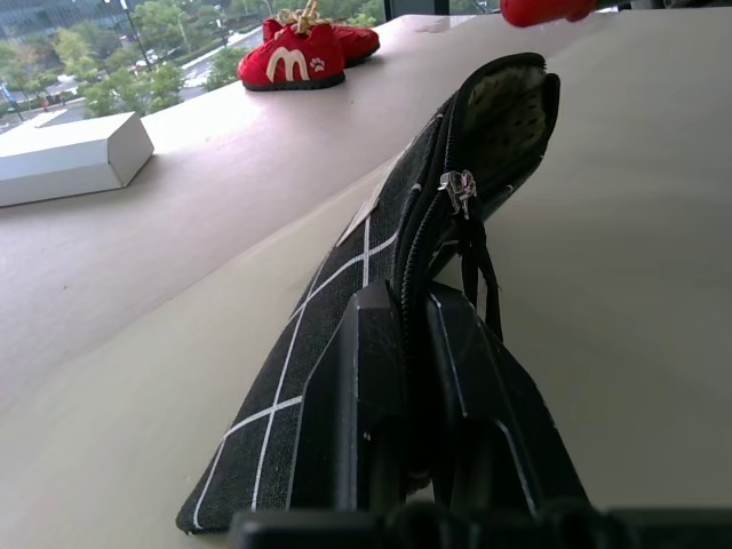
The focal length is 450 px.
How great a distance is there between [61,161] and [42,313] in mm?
166

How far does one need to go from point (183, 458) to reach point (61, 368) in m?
0.095

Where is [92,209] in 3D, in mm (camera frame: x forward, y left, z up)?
(348, 212, 53)

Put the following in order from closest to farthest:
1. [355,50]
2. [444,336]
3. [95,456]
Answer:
[444,336]
[95,456]
[355,50]

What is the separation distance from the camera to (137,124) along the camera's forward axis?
39.4 cm

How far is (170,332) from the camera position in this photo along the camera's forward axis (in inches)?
8.81

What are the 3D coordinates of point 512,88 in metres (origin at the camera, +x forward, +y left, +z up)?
(0.139, -0.046, 0.059)

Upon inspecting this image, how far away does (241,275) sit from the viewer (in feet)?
0.824

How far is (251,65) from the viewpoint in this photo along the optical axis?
525mm

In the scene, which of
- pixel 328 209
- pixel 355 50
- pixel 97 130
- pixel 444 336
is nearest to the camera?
pixel 444 336

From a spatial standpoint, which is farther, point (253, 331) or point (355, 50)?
point (355, 50)

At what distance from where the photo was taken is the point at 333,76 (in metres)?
0.497

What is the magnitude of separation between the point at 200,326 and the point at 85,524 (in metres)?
0.094

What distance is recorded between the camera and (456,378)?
0.214 feet

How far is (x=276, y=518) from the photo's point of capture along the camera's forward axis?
4.9cm

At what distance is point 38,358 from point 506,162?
0.236 meters

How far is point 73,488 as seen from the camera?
6.48 inches

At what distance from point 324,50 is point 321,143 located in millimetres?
174

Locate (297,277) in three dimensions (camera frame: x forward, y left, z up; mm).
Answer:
(242, 36, 0)

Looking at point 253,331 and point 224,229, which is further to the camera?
point 224,229

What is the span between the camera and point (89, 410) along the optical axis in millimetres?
193

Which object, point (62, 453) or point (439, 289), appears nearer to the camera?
point (439, 289)

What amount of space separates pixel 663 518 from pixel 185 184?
36.9 centimetres
